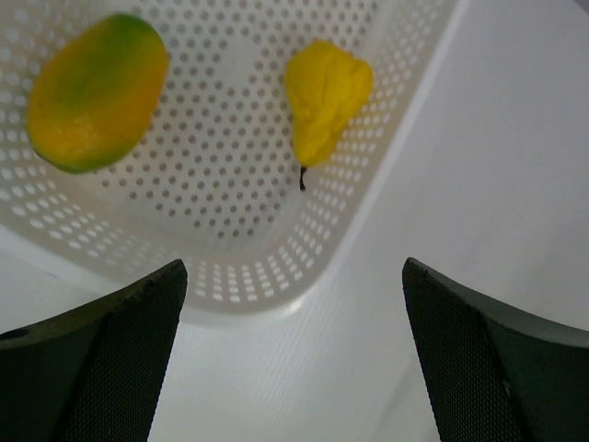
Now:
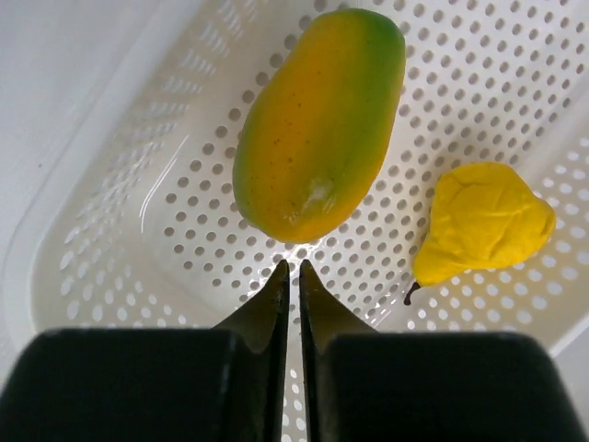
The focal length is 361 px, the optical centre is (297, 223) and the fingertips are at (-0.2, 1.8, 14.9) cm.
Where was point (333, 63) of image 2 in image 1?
out of view
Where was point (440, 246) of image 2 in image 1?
[299, 118]
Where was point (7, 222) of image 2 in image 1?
out of view
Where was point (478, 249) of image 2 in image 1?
[314, 100]
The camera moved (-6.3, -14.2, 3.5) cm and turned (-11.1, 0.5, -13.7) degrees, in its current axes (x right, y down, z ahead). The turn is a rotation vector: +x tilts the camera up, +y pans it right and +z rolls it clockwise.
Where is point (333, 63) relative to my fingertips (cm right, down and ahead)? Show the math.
Match in image 1: out of view, so can't triangulate
Depth by eye: about 14.5 cm
Right of the camera = (x - centre x) * depth / focal length = (333 - 297) * 14.5 / 361 = 1.4 cm
Down from the camera = (y - centre y) * depth / focal length = (63 - 223) * 14.5 / 361 = -6.4 cm
Offset = (right, down, depth) - fingertips = (1.4, -6.4, 14.5) - (-0.2, 1.8, 14.9) = (1.6, -8.2, -0.4) cm
If I closed now, would that point be between the fingertips? no
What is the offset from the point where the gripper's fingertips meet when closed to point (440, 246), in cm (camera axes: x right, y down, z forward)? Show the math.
Match in image 1: (299, 118)
Lens distortion: small
Corrected for the turn = (299, 118) rotated by (11.1, -0.5, 13.7) degrees = (331, 41)
Disparity in y = 41 - 246 = -205 px
Pixels from centre = 41 - 223 = -182 px
Depth = (focal length * move down - pixels from centre * move ahead) / disparity = (361 * (-14.2) - (-182) * 3.5) / (-205) = (-5126.2 - (-637)) / (-205) = -4489.2 / (-205) = 21.9 cm
Right of the camera = (x - centre x) * depth / focal length = (440 - 297) * 21.9 / 361 = 8.7 cm
Down from the camera = (y - centre y) * depth / focal length = (246 - 223) * 21.9 / 361 = 1.4 cm
Offset = (right, down, depth) - fingertips = (8.7, 1.4, 21.9) - (-0.2, 1.8, 14.9) = (8.9, -0.4, 7.0) cm
If I closed now, would that point be between the fingertips? no
